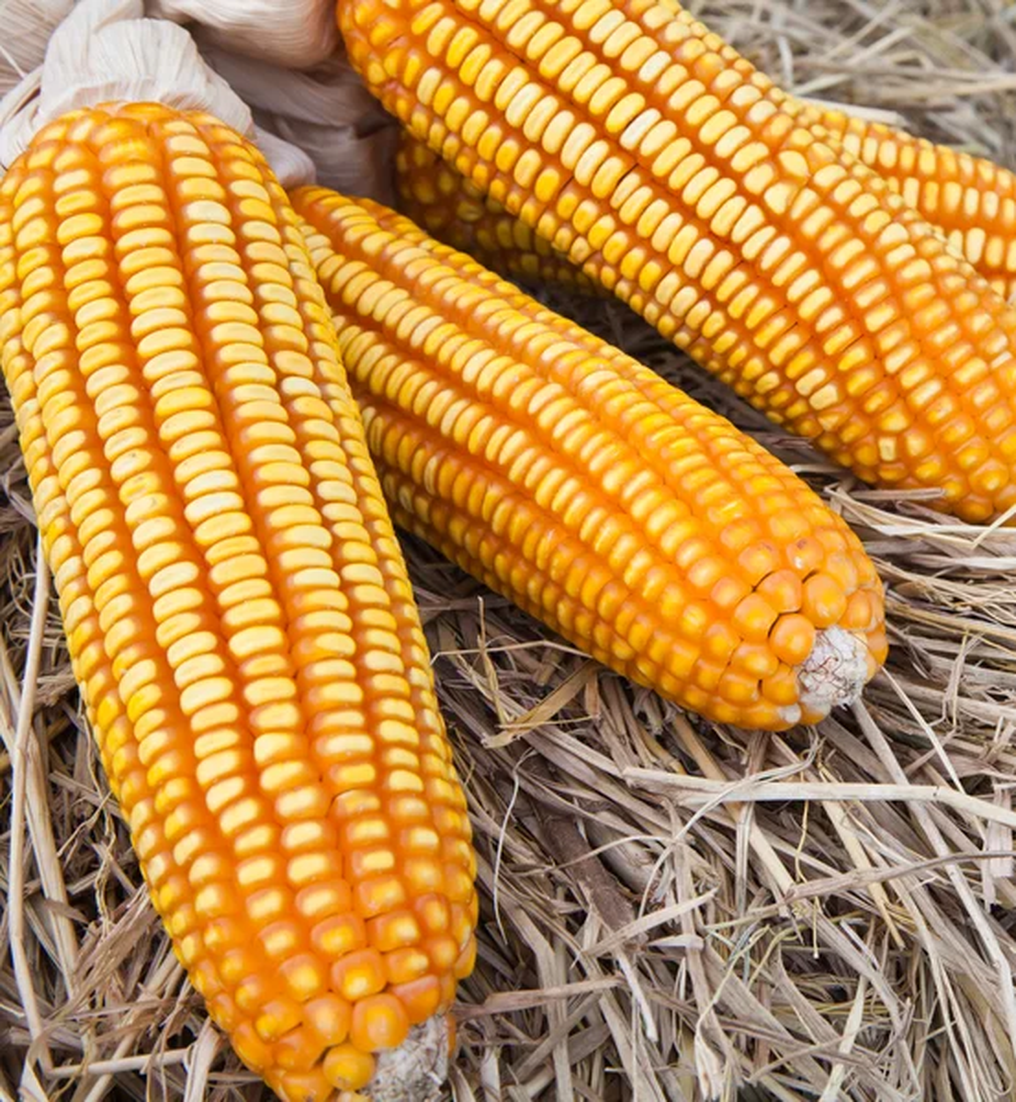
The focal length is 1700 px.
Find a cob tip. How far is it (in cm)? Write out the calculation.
Location: (833, 671)
Edge pixels: (812, 709), (851, 634)
Span in the image = √((851 − 812)² + (709 − 634)²) = 85 px
True span ≈ 1.6 cm
Distance = focal length × true span / span in the image = 1700 × 1.6 / 85 = 32.0 cm
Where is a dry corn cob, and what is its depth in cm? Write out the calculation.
Location: (590, 482)
Edge pixels: (293, 195), (855, 691)
Span in the image = √((855 − 293)² + (691 − 195)²) = 750 px
True span ≈ 15.3 cm
Distance = focal length × true span / span in the image = 1700 × 15.3 / 750 = 34.7 cm
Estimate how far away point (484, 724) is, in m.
0.366
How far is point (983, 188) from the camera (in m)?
0.417
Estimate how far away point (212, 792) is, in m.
0.288
